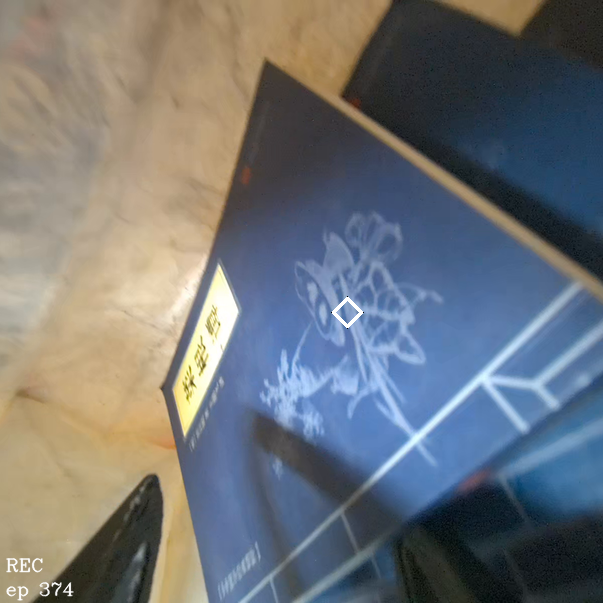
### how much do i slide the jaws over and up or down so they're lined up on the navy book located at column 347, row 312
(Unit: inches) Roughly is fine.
right: 1 in, then up: 2 in

